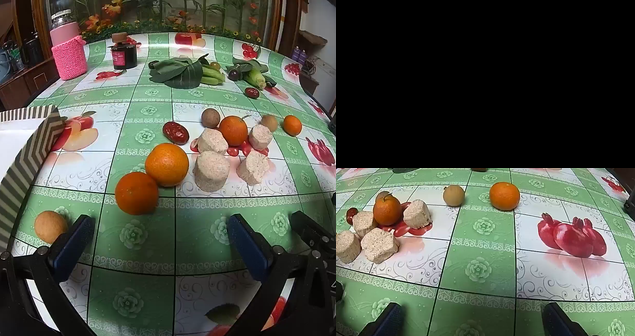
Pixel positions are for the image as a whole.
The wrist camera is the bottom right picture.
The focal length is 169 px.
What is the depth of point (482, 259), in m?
0.14
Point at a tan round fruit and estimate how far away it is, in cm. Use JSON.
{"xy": [453, 195], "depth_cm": 16.4}
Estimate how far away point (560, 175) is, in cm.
24.2
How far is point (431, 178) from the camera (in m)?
0.22
